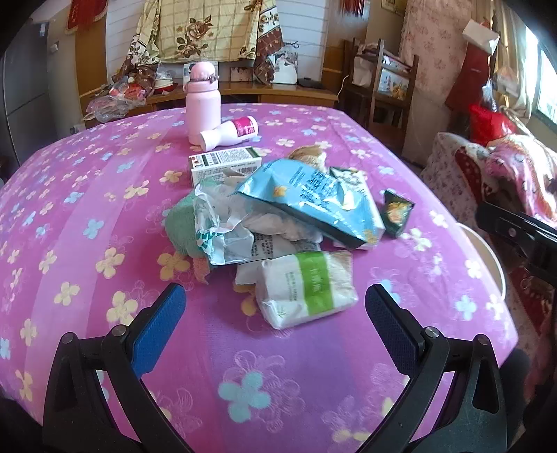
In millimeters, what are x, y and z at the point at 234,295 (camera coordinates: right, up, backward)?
(-36, -59, -177)

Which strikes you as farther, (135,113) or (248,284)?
(135,113)

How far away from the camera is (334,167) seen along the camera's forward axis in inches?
10.91

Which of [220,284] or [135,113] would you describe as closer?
[220,284]

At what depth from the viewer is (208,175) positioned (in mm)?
277

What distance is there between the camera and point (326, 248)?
220 mm

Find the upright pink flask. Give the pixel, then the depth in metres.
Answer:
(203,105), 0.324 metres

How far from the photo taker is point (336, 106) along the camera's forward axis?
1.524m

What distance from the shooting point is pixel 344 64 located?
129.1cm

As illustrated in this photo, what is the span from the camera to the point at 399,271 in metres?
0.206

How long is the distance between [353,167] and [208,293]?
0.324 m

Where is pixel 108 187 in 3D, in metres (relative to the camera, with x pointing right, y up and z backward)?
(-0.282, 0.068, -0.275)

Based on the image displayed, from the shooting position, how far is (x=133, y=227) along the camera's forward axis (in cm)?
22.1

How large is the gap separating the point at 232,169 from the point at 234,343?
22.2 centimetres

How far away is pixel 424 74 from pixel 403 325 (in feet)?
6.122

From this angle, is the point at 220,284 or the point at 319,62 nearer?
the point at 220,284

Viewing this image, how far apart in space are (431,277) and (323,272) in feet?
0.512

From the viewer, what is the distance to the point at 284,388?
0.408 ft

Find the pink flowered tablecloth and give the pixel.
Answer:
(87, 195)
